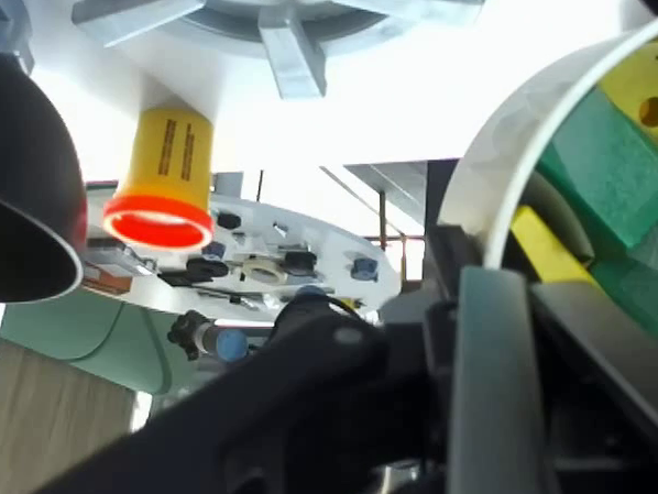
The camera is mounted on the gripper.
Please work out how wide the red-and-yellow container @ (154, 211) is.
~1.6 inches
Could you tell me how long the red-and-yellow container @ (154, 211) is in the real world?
~2.7 inches
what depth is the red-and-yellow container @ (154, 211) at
~14.2 inches
